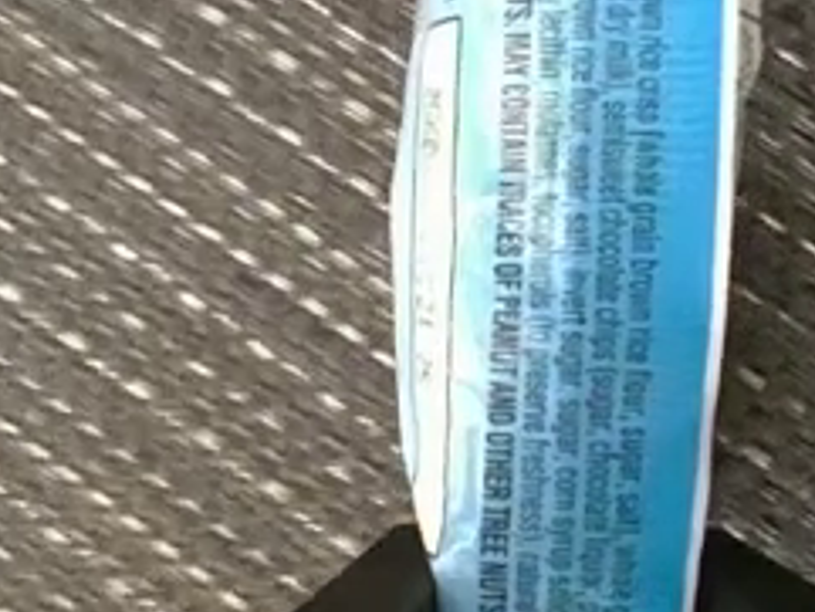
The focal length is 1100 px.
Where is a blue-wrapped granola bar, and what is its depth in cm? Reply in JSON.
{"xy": [573, 272], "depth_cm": 8.7}
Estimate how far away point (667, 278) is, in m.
0.086
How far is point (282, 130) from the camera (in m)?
0.121
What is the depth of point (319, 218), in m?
0.121
